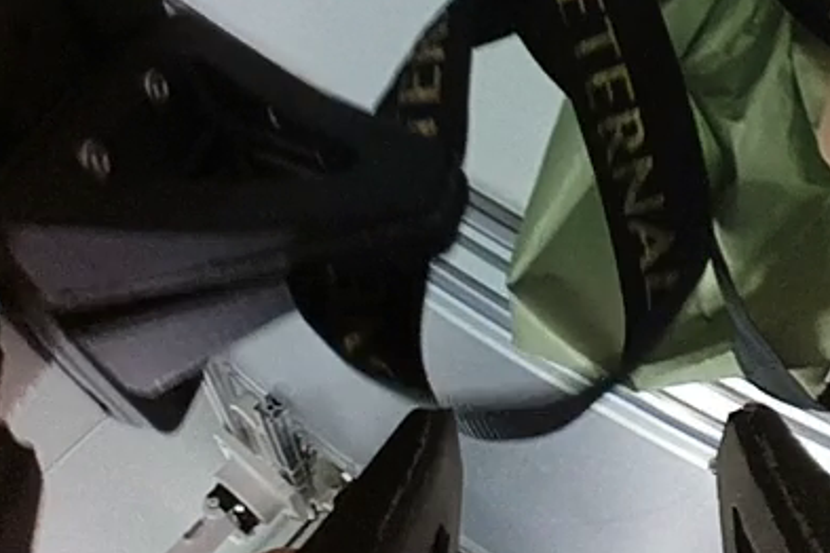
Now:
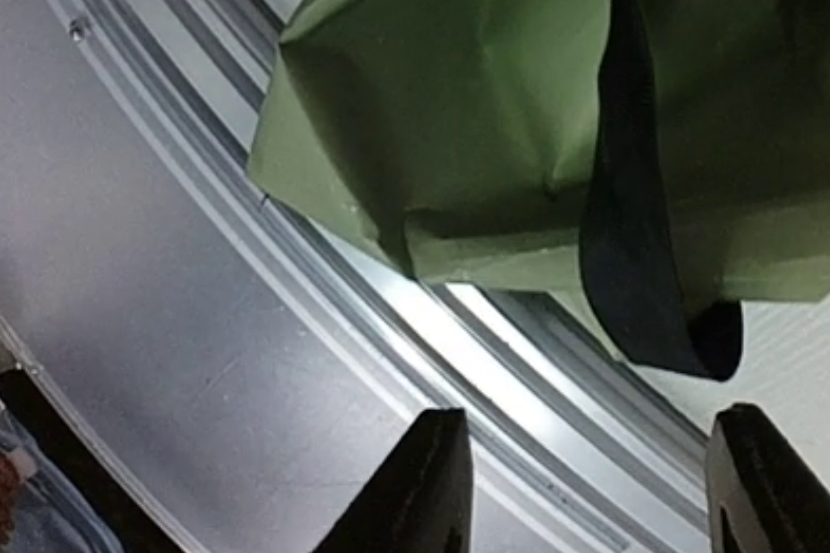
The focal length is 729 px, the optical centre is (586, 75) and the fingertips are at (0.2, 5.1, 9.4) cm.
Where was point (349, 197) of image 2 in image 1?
[579, 355]
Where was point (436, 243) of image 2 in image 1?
[644, 368]
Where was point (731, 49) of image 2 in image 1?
[785, 213]
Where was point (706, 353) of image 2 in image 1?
out of view
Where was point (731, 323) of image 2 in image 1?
out of view
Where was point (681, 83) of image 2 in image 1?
[760, 242]
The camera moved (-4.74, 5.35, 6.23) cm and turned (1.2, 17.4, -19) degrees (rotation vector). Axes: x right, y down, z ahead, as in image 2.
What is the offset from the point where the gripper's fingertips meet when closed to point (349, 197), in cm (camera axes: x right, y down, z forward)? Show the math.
Match in image 1: (579, 355)
Lens distortion: too large to triangulate
Estimated depth: about 14.3 cm
Right of the camera: about -4.9 cm
Down from the camera: about 2.5 cm
Offset = (right, down, depth) - fingertips = (-4.9, 2.5, 14.3) - (0.2, 5.1, 9.4) = (-5.1, -2.6, 4.9) cm
Between the fingers? no
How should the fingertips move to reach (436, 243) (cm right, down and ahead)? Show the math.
Match in image 1: (644, 368)
Lens distortion: noticeable, but triangulation still works here
With the camera's turn undone = (644, 368) rotated by (-1.2, -17.4, 19) degrees = (315, 364)
Parallax in x = 315 - 436 = -121 px
Pixels from centre = 315 - 586 = -271 px
Depth = (focal length * move right - pixels from centre * move ahead) / parallax = (729 * (-4.74) - (-271) * 6.23) / (-121) = (-3455.46 - (-1688.33)) / (-121) = -1767.13 / (-121) = 14.6 cm
Right of the camera: about -3.1 cm
Down from the camera: about 3.5 cm
Offset = (right, down, depth) - fingertips = (-3.1, 3.5, 14.6) - (0.2, 5.1, 9.4) = (-3.3, -1.6, 5.2) cm
Between the fingers? no
